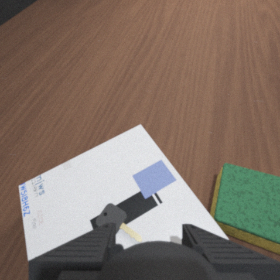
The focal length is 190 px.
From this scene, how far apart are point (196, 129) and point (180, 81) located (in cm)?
12.3

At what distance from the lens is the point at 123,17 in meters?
0.58

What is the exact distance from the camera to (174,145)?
0.28 meters

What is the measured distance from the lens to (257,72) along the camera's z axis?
351 mm

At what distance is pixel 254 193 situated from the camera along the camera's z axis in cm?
18.8

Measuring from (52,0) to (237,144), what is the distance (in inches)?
36.72

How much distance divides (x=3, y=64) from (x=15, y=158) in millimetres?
352

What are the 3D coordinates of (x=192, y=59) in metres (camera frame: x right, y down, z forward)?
(0.112, -0.171, 0.399)

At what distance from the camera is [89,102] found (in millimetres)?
360

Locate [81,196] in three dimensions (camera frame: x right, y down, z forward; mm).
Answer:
(-66, 63, 205)

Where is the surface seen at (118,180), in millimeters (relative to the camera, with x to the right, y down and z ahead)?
(-25, 46, 211)

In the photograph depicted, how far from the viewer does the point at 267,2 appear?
0.51 m

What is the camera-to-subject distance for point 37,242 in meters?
0.18

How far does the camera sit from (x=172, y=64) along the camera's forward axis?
0.40 m

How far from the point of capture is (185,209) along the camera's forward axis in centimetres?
18.4
